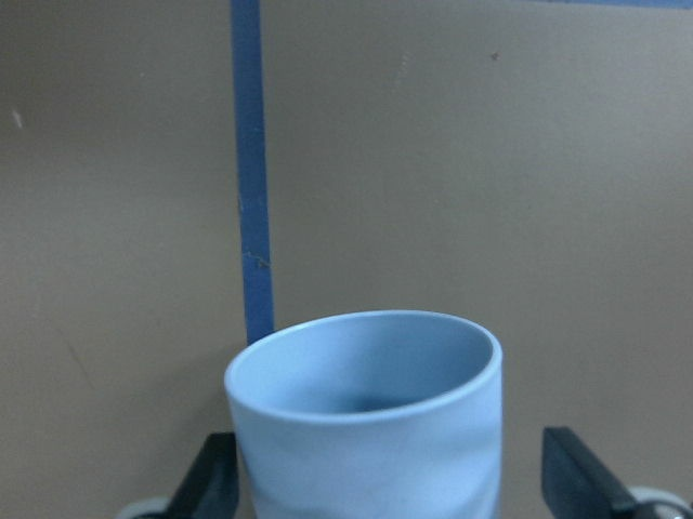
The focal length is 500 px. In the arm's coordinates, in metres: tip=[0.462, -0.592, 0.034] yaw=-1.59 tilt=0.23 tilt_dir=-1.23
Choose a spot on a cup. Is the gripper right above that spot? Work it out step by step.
Cup: at (368, 433)
Spot straight below the gripper: (386, 442)
Offset right in the picture ≈ -0.015 m
Offset up in the picture ≈ 0.019 m
Picture right, in the arm's axes = (cos(yaw), sin(yaw)) = (cos(-1.59), sin(-1.59)) = (-0.019, -1.000)
Picture up, in the arm's axes = (-sin(yaw), cos(yaw)) = (1.000, -0.019)
Move = offset right · picture right + offset up · picture up = -0.015 · (-0.019, -1.000) + 0.019 · (1.000, -0.019) = (0.019, 0.015) m
Target = tip + move = (0.462, -0.592) + (0.019, 0.015) = (0.481, -0.577) m
Distance to move = √(0.019² + 0.015²) = 0.024 m
Lined up (within 0.02 m)? 0.024 ≥ 0.02, so no
